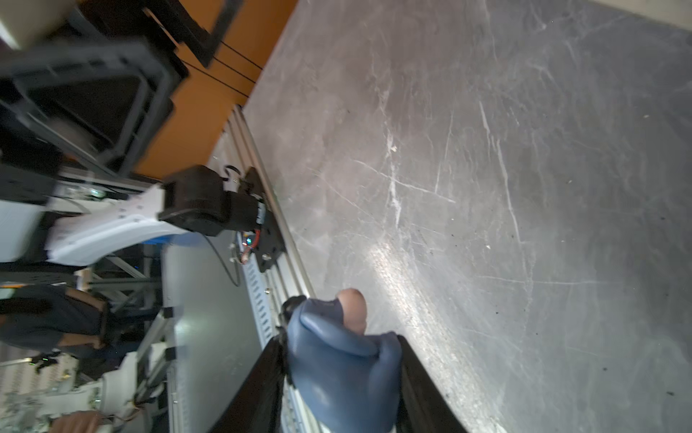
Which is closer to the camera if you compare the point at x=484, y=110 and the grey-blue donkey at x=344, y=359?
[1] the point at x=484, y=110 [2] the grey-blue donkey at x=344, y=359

[2] the grey-blue donkey at x=344, y=359

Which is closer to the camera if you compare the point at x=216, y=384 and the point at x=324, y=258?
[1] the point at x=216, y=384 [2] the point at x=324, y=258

[2] the point at x=324, y=258

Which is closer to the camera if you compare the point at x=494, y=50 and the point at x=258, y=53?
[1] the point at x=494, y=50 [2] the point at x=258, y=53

[1] the point at x=494, y=50

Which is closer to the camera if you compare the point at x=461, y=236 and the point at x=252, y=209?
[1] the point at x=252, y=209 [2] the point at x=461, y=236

[2] the point at x=461, y=236

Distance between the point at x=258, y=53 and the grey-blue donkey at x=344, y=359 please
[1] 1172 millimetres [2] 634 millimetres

[2] 634 millimetres

